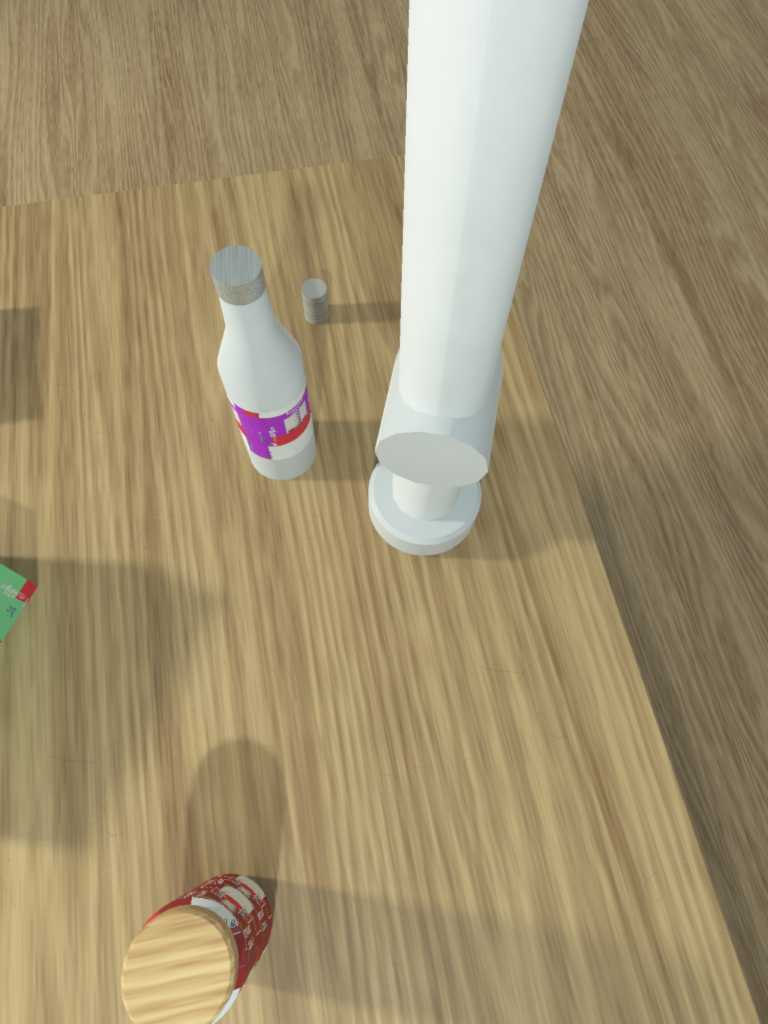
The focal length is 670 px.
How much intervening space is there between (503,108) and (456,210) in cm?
4.3

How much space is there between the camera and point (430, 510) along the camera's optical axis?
520 millimetres

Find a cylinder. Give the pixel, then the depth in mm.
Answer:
[315, 301], 622 mm

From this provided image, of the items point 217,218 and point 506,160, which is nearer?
point 506,160

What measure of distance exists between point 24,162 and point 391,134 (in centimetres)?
108.8

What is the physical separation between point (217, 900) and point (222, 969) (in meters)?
0.040

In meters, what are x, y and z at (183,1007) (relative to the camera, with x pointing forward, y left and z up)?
(0.333, 0.100, -0.248)

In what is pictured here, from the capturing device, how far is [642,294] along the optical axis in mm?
1817

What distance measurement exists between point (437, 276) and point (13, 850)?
485mm

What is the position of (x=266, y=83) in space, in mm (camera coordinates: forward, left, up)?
(2103, 371, 1354)

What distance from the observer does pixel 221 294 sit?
0.393 meters

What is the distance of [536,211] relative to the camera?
1924mm

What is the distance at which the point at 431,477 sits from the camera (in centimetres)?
43.8

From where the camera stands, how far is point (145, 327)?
0.648 metres

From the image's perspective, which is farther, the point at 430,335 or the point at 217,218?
the point at 217,218

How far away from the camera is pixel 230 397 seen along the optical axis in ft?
1.584

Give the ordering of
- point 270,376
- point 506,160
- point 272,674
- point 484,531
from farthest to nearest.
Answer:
point 484,531
point 272,674
point 270,376
point 506,160

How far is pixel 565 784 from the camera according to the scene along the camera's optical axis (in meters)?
0.499
